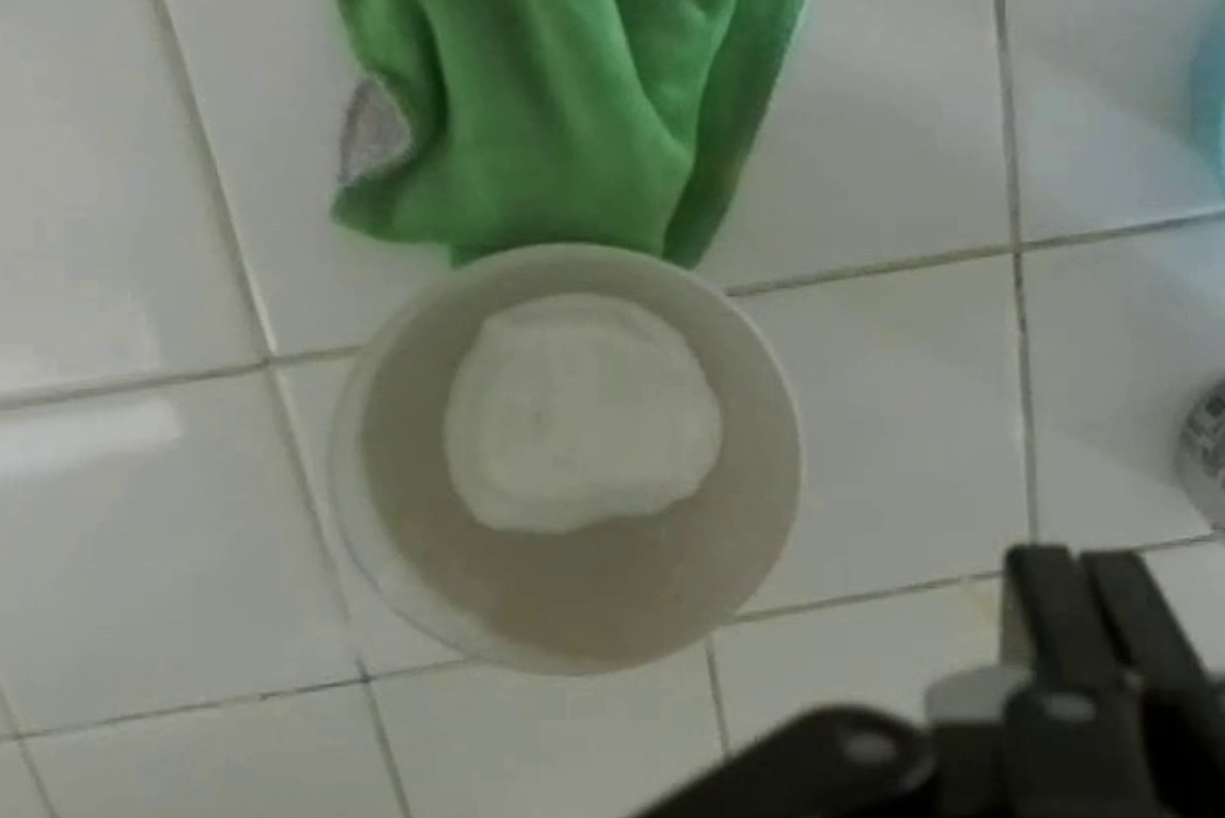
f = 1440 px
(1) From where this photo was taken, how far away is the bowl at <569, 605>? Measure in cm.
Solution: Close to 41.7 cm.
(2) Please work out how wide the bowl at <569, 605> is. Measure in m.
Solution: Looks like 0.127 m.
